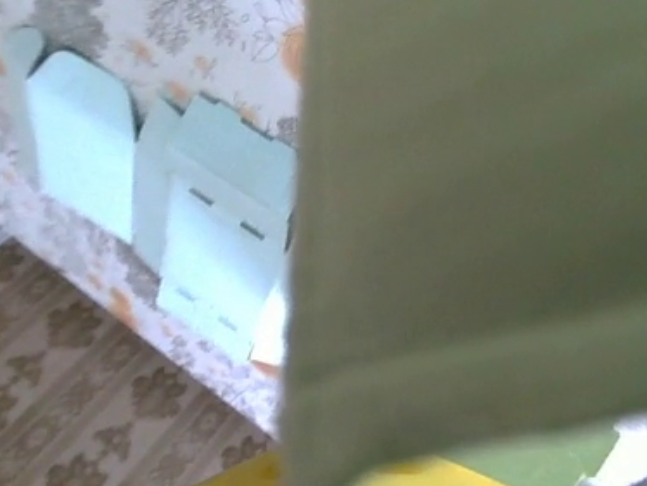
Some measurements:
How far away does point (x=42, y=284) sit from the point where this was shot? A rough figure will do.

89 cm

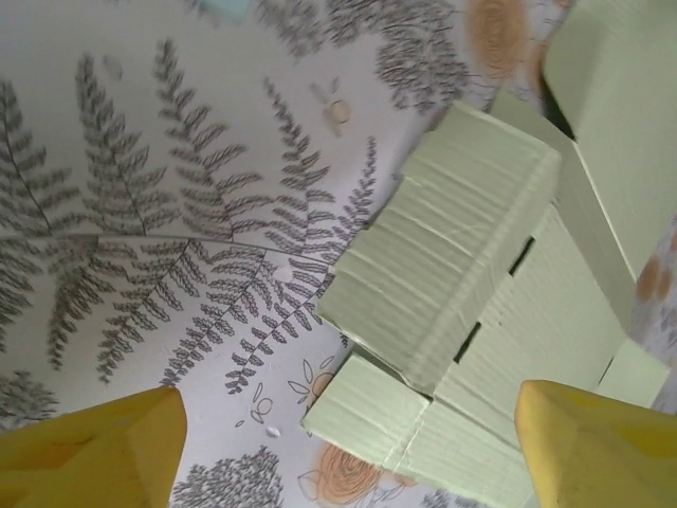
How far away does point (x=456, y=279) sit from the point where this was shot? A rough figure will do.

14 cm

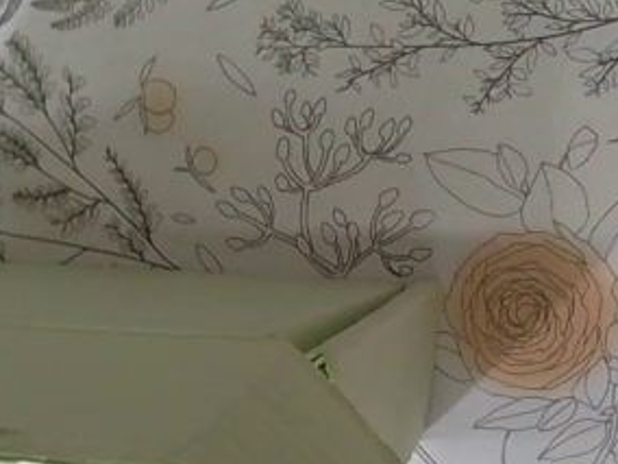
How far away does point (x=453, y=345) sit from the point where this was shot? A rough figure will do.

21 cm

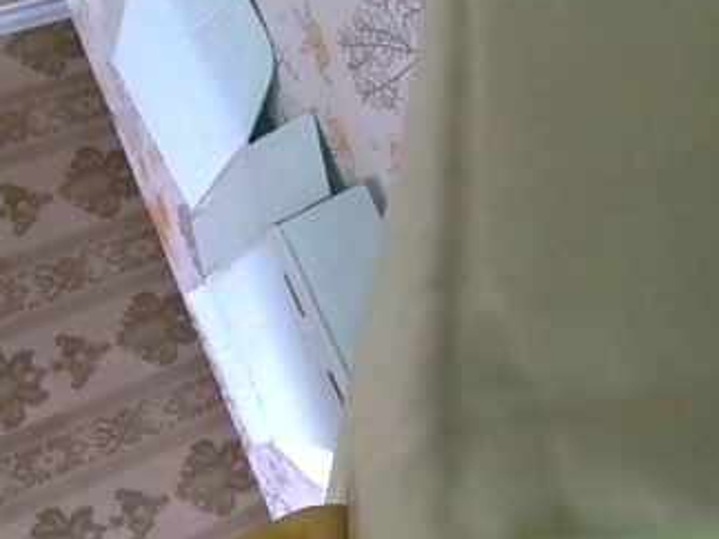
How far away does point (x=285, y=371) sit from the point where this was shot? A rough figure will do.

42 cm

